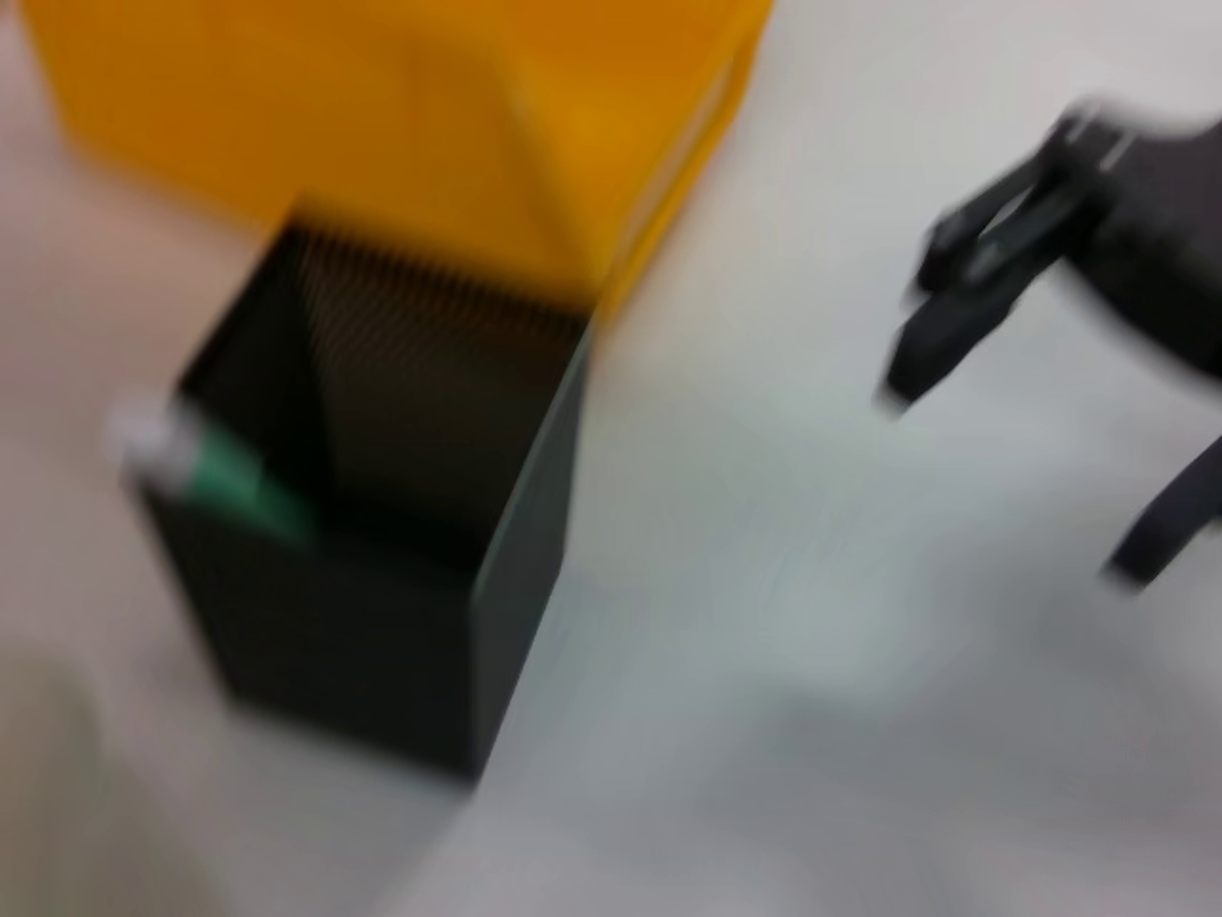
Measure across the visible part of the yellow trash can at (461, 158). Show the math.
Physical size ≈ 19.7 cm
Edge pixels: (105, 158), (705, 158)
Apparent size = 705 − 105 = 600 px
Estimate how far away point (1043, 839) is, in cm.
29.8
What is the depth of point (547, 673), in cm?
31.2
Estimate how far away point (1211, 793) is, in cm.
30.8
